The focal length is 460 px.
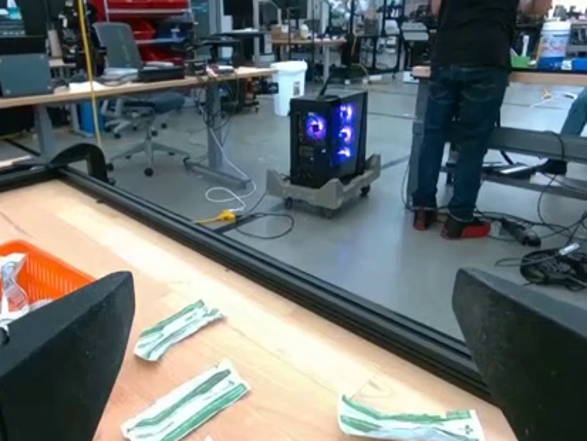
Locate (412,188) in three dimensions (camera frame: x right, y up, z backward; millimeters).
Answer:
(580, 159, -2325)

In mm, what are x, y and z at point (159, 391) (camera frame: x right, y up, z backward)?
(-96, -123, -324)

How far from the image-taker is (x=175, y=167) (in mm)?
3191

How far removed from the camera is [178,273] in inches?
18.56

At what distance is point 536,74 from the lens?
1746mm

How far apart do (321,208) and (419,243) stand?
58.6cm

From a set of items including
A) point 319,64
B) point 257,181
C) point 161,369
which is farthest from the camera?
point 319,64

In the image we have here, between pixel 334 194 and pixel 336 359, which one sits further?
pixel 334 194

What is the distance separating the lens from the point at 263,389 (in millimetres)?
326

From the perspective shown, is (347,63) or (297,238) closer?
(297,238)

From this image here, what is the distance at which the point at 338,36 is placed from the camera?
4.386 metres

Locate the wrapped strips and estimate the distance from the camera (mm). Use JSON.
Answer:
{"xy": [181, 408], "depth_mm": 308}

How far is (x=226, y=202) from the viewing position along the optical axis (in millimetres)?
2582

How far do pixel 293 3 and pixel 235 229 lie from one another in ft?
8.976

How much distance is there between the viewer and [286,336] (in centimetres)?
38.0

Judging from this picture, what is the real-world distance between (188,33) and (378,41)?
6.455 feet

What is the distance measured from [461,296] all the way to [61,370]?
8.4 centimetres

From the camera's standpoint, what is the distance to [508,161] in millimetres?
2350
